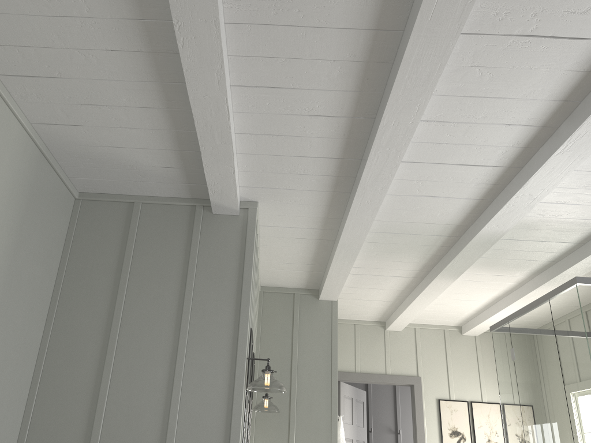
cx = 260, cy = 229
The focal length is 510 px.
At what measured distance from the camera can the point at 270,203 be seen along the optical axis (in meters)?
3.29

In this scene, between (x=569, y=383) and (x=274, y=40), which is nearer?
(x=274, y=40)

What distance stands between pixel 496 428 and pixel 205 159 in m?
4.52

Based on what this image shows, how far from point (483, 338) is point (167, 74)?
491 centimetres

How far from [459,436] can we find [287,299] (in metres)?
2.38

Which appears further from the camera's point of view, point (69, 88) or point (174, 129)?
point (174, 129)

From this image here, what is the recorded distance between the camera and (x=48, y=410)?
278 centimetres

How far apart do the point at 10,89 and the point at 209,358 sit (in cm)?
172

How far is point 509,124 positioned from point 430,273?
2021 millimetres

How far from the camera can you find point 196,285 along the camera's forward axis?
306 cm

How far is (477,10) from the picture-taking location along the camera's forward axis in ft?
5.94

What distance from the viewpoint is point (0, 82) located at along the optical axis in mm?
2337

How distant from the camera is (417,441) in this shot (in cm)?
525

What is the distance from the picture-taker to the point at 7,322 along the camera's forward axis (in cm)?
254

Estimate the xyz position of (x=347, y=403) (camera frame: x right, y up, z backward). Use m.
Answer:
(0.96, -1.92, -5.63)

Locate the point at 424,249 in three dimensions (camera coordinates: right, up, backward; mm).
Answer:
(1229, -149, -3808)

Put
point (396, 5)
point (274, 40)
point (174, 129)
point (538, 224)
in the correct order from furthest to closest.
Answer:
1. point (538, 224)
2. point (174, 129)
3. point (274, 40)
4. point (396, 5)

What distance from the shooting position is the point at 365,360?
5.61 m

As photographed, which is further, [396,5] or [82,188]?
[82,188]

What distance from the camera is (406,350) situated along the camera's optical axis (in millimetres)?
5655

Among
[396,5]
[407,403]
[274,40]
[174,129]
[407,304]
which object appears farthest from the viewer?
[407,403]

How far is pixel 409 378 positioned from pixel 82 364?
3805mm

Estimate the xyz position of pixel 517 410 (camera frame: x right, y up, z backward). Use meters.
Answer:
(1.80, -1.27, -3.57)
